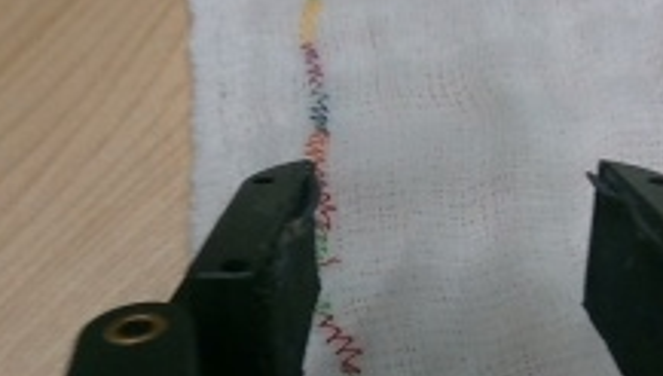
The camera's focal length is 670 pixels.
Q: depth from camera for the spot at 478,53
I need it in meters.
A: 0.153 meters.
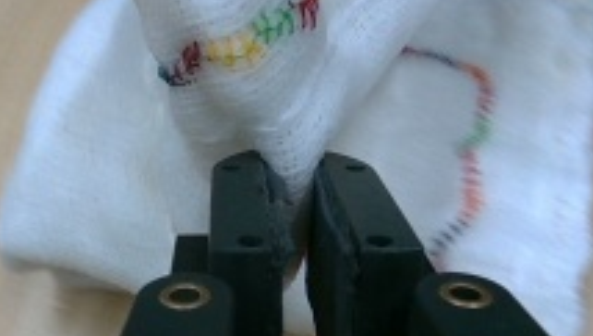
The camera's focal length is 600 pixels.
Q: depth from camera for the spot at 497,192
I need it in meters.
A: 0.165 meters.
